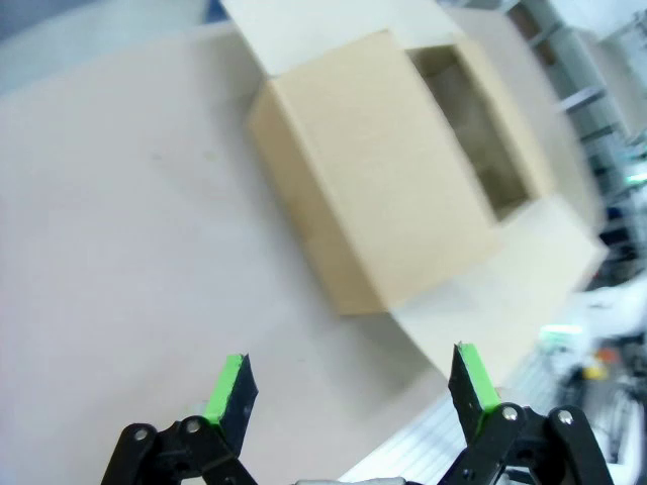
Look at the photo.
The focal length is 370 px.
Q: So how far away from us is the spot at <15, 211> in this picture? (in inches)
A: The spot at <15, 211> sits about 11.4 inches away.
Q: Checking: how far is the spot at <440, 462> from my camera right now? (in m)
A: Looks like 0.591 metres.
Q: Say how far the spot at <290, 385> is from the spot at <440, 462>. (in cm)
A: Around 42.2 centimetres, point to point.
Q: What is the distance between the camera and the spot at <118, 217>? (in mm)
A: Its depth is about 338 millimetres.
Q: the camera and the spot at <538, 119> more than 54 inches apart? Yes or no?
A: no
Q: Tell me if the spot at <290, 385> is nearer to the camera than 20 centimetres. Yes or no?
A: no
